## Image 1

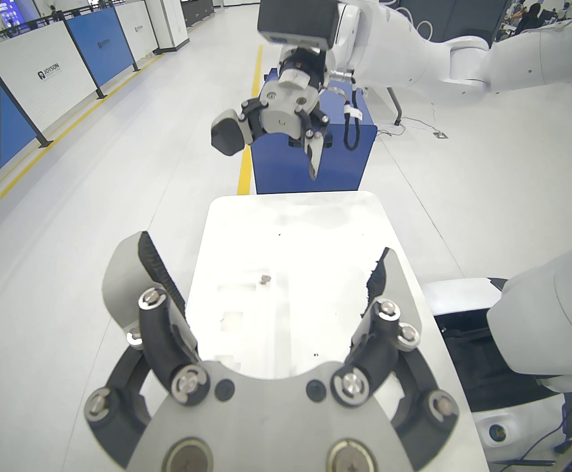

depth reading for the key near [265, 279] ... 0.53 m.
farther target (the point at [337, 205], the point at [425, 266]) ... The point at [425, 266].
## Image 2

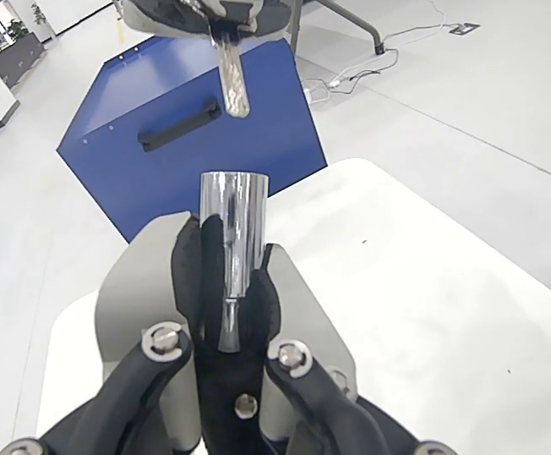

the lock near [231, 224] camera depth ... 0.11 m.
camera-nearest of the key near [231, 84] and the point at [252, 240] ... The point at [252, 240].
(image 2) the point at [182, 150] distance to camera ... 0.67 m.
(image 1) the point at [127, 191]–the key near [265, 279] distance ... 1.80 m.
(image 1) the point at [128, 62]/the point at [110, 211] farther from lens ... The point at [128, 62].
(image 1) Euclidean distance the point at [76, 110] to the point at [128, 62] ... 1.76 m.
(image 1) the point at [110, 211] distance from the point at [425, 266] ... 2.27 m.
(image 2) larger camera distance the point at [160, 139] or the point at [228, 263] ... The point at [160, 139].
